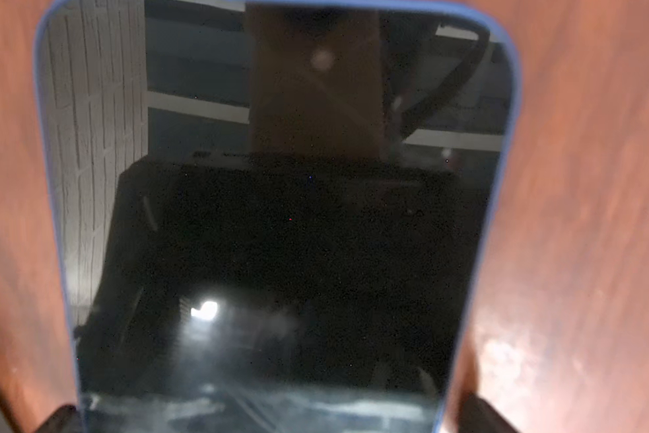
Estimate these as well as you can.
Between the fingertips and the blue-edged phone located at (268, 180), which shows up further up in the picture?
the blue-edged phone located at (268, 180)
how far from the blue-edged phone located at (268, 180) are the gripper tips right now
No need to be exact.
about 52 mm
